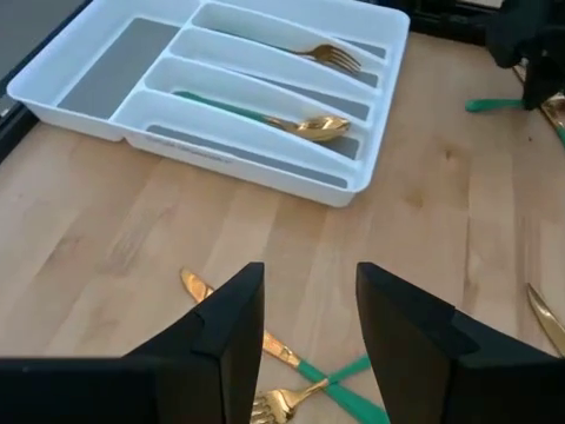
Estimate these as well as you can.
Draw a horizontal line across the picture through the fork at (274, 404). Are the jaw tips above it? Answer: Yep
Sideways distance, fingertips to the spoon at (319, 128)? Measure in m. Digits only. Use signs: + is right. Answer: +0.031
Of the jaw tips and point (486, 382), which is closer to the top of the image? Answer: The jaw tips
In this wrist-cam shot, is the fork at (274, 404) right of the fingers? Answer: Nope
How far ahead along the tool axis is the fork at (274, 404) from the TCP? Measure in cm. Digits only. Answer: 13.0
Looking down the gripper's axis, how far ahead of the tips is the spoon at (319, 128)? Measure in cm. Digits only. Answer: 32.1
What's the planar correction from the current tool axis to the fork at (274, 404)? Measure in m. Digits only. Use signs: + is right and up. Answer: [-0.014, -0.182]
